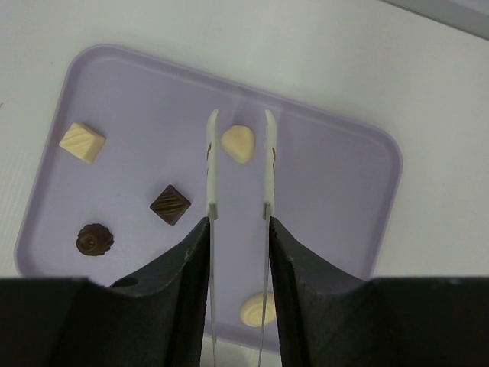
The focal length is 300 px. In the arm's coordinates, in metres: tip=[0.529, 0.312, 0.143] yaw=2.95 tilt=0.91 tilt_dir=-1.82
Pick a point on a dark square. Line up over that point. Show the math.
Dark square: pixel (170, 205)
Spot straight below the gripper: (230, 212)
Offset right in the picture ≈ -0.051 m
Offset up in the picture ≈ 0.007 m
Picture right, in the arm's axes = (cos(yaw), sin(yaw)) = (cos(2.95), sin(2.95)) = (-0.982, 0.190)
Picture up, in the arm's axes = (-sin(yaw), cos(yaw)) = (-0.190, -0.982)
Move = offset right × picture right + offset up × picture up = -0.051 × (-0.982, 0.190) + 0.007 × (-0.190, -0.982) = (0.049, -0.017) m
New position = tip + move = (0.529, 0.312) + (0.049, -0.017) = (0.578, 0.295) m
Distance to move = √(0.049² + (-0.017)²) = 0.052 m
Lined up already (within 0.02 m)? 0.052 ≥ 0.02, so no
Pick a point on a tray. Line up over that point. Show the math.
Tray: pixel (344, 199)
Spot straight below the gripper: (230, 212)
Offset right in the picture ≈ 0.106 m
Offset up in the picture ≈ 0.010 m
Picture right, in the arm's axes = (cos(yaw), sin(yaw)) = (cos(2.95), sin(2.95)) = (-0.982, 0.190)
Picture up, in the arm's axes = (-sin(yaw), cos(yaw)) = (-0.190, -0.982)
Move = offset right × picture right + offset up × picture up = 0.106 × (-0.982, 0.190) + 0.010 × (-0.190, -0.982) = (-0.106, 0.010) m
New position = tip + move = (0.529, 0.312) + (-0.106, 0.010) = (0.423, 0.322) m
Distance to move = √((-0.106)² + 0.010²) = 0.106 m
Lined up already (within 0.02 m)? 0.106 ≥ 0.02, so no
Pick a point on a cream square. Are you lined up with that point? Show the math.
Cream square: pixel (82, 142)
Spot straight below the gripper: (230, 212)
Offset right in the picture ≈ -0.125 m
Offset up in the picture ≈ 0.060 m
Picture right, in the arm's axes = (cos(yaw), sin(yaw)) = (cos(2.95), sin(2.95)) = (-0.982, 0.190)
Picture up, in the arm's axes = (-sin(yaw), cos(yaw)) = (-0.190, -0.982)
Move = offset right × picture right + offset up × picture up = -0.125 × (-0.982, 0.190) + 0.060 × (-0.190, -0.982) = (0.111, -0.083) m
New position = tip + move = (0.529, 0.312) + (0.111, -0.083) = (0.640, 0.229) m
Distance to move = √(0.111² + (-0.083)²) = 0.139 m
Lined up (within 0.02 m)? 0.139 ≥ 0.02, so no
